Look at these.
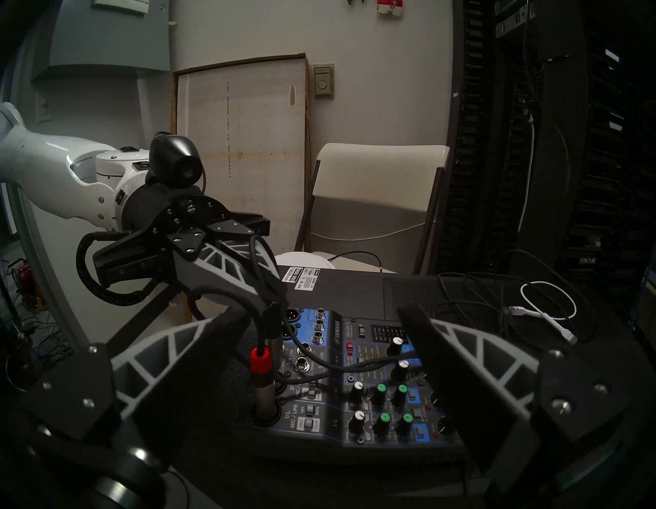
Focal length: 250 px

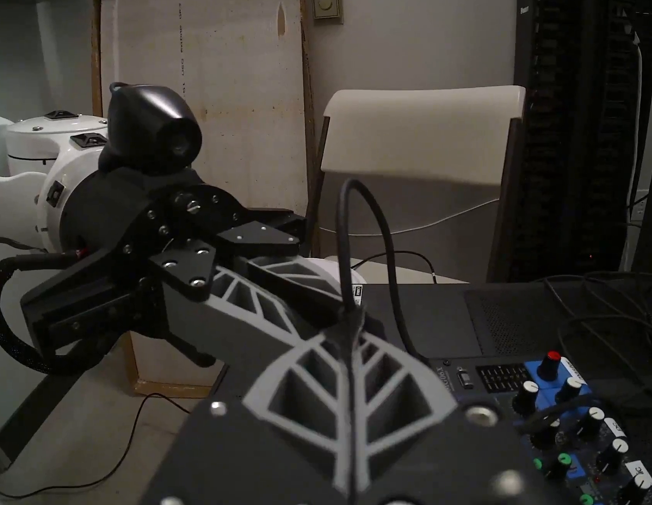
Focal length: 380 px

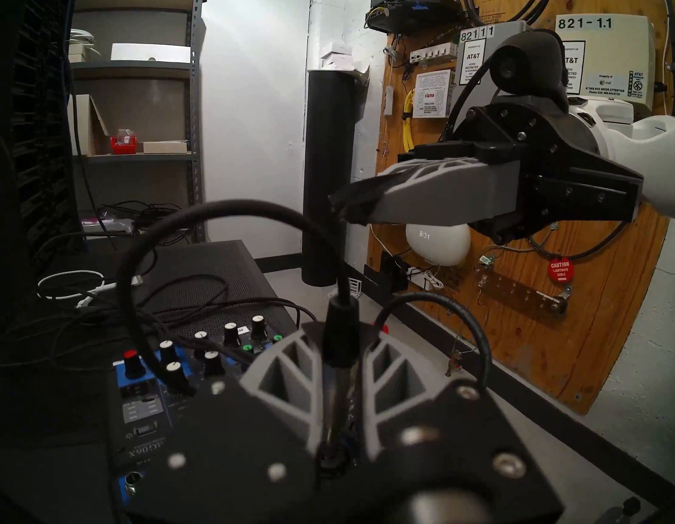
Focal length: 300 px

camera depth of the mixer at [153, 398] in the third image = 18 centimetres.
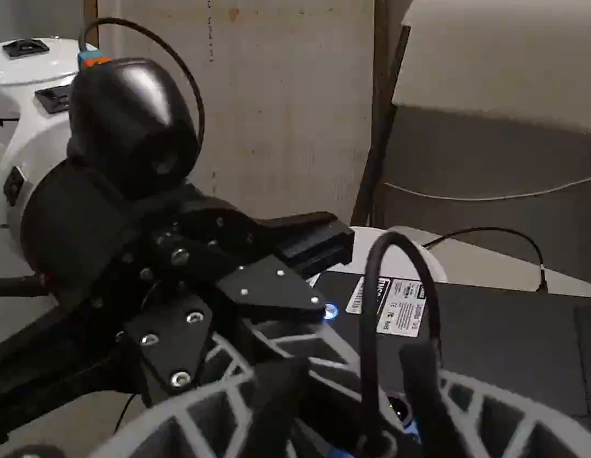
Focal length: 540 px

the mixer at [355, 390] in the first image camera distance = 19 centimetres.
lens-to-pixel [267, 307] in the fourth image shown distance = 19 centimetres.
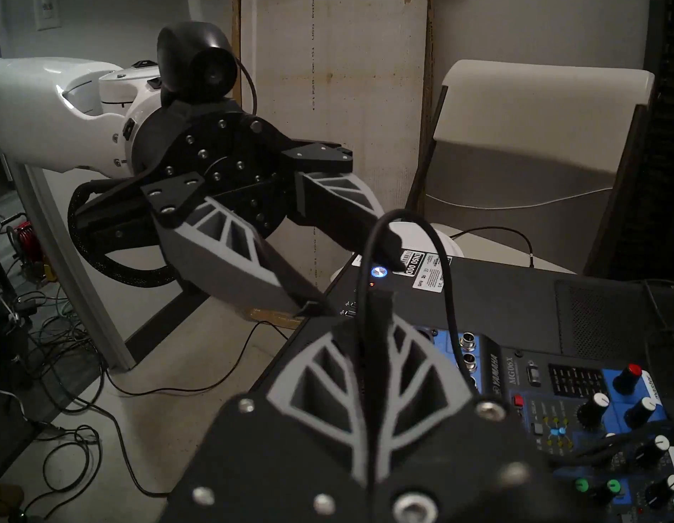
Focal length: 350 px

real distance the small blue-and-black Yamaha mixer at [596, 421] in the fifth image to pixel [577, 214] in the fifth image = 106 centimetres.
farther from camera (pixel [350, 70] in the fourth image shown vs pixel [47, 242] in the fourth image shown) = Pixel [350, 70] in the fourth image shown.
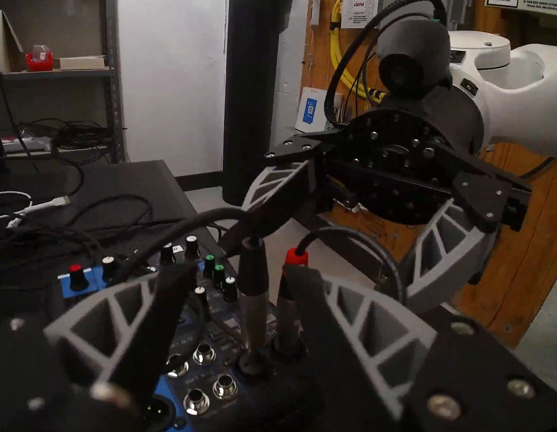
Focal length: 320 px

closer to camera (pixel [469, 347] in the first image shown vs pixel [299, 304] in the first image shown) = Pixel [469, 347] in the first image shown.
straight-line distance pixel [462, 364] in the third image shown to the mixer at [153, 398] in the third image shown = 124 centimetres.
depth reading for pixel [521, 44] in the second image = 91 centimetres.
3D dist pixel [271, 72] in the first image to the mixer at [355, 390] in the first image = 114 centimetres.
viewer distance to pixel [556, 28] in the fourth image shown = 75 centimetres.
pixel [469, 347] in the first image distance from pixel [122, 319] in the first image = 146 centimetres.
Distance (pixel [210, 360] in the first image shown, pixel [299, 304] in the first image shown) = 28 centimetres.
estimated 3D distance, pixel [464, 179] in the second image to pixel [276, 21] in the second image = 64 centimetres.
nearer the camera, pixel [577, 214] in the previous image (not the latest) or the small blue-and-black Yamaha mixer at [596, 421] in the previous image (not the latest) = The small blue-and-black Yamaha mixer at [596, 421] in the previous image (not the latest).
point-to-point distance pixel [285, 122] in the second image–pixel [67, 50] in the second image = 78 centimetres.
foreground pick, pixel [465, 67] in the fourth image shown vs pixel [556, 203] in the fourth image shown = Pixel [465, 67] in the fourth image shown.
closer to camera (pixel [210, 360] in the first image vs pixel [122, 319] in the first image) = Pixel [210, 360] in the first image.
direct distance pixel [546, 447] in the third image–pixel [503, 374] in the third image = 29 centimetres.
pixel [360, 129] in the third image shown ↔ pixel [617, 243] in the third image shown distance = 134 centimetres.
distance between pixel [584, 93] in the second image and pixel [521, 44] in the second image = 22 centimetres.
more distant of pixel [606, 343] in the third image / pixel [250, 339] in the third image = Pixel [606, 343] in the third image.
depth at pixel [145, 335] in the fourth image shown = 18 centimetres.
